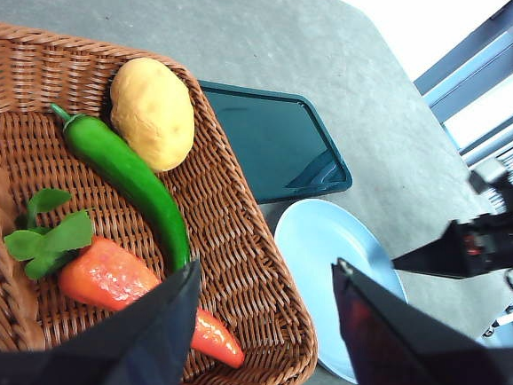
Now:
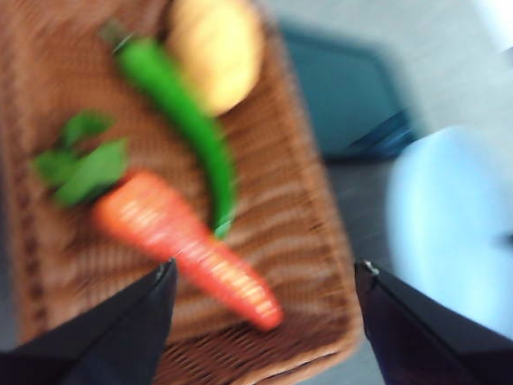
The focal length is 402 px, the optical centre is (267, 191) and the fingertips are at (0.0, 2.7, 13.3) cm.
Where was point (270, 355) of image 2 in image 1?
out of view
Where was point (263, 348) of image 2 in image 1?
[233, 384]
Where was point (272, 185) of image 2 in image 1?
[220, 232]
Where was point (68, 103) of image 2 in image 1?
[24, 182]
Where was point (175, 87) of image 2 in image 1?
[124, 154]
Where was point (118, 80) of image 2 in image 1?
[70, 154]
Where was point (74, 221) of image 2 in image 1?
[39, 293]
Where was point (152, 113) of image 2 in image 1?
[104, 180]
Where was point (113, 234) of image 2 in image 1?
[84, 297]
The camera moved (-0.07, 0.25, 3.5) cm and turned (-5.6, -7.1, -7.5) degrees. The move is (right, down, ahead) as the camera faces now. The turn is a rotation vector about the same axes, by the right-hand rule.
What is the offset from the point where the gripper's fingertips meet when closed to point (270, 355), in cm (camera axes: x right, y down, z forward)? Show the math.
Match in image 1: out of view, so can't triangulate
Depth: about 24.3 cm
Right of the camera = (x - centre x) * depth / focal length = (270 - 267) * 24.3 / 402 = 0.2 cm
Down from the camera = (y - centre y) * depth / focal length = (355 - 191) * 24.3 / 402 = 9.9 cm
Offset = (right, down, depth) - fingertips = (0.2, 9.9, 24.3) - (0.0, 2.7, 13.3) = (0.2, 7.2, 11.0) cm
Between the fingers? no
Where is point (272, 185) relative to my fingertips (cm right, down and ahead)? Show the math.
Match in image 1: (220, 232)
Lens distortion: small
With the camera's turn undone = (220, 232) rotated by (5.6, 7.1, 7.5) degrees = (268, 189)
Parallax in x = 268 - 272 = -4 px, too small to triangulate
Depth: about 30.8 cm
Right of the camera = (x - centre x) * depth / focal length = (272 - 267) * 30.8 / 402 = 0.4 cm
Down from the camera = (y - centre y) * depth / focal length = (185 - 191) * 30.8 / 402 = -0.5 cm
Offset = (right, down, depth) - fingertips = (0.4, -0.5, 30.8) - (0.0, 2.7, 13.3) = (0.4, -3.2, 17.5) cm
Between the fingers? no
